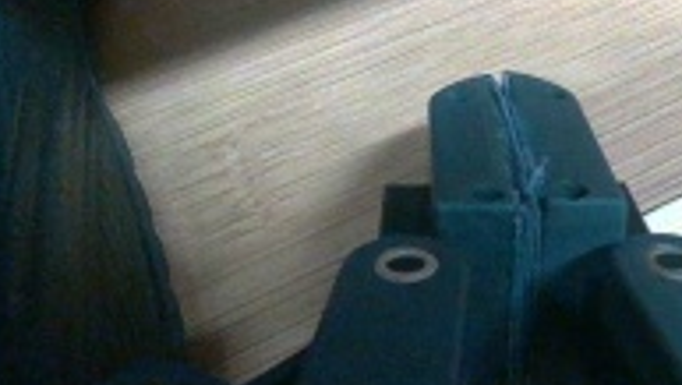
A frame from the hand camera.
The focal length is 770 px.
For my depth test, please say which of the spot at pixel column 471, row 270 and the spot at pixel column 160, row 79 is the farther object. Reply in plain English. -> The spot at pixel column 160, row 79 is further.
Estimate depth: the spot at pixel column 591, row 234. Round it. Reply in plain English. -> The depth is 7 cm.
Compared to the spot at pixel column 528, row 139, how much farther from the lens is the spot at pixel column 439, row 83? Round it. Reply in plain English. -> About 5 cm.
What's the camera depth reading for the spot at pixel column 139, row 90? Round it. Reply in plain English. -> Depth: 13 cm.
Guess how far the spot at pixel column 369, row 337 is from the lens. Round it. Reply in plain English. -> I'd estimate 6 cm.
